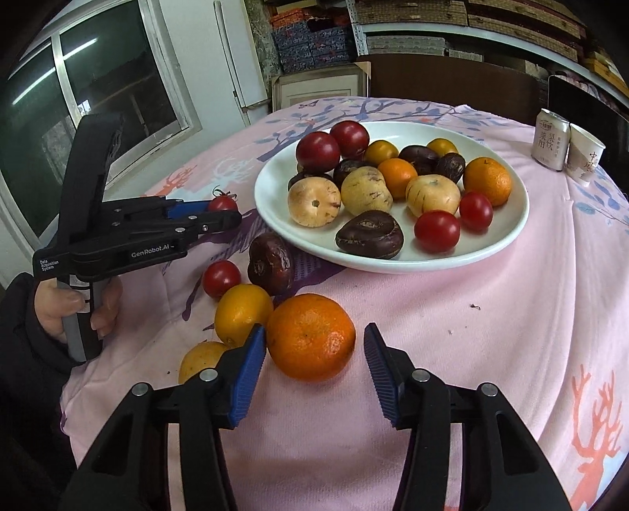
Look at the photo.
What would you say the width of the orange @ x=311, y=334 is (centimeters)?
4.4 centimeters
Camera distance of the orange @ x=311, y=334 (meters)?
0.107 meters
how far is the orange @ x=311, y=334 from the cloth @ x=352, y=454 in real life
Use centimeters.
6.6 centimeters
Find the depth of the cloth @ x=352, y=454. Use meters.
0.091 meters
